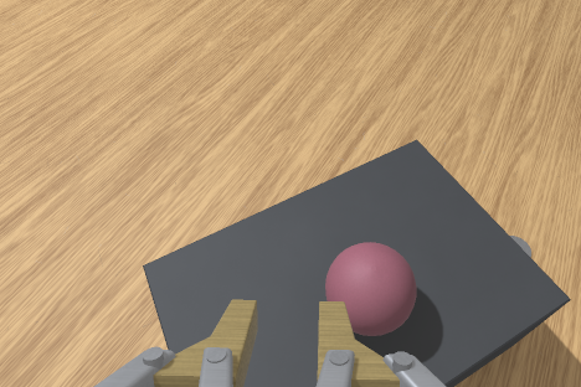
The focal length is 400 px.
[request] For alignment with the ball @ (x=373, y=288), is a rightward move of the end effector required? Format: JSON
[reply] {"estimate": true}
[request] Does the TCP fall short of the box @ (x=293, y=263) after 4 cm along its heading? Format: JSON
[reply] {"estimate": true}
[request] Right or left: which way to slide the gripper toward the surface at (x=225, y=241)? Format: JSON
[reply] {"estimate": "left"}
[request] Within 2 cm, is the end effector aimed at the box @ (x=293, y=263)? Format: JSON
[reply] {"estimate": false}
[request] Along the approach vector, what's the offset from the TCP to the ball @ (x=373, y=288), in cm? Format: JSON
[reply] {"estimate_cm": 4.4}
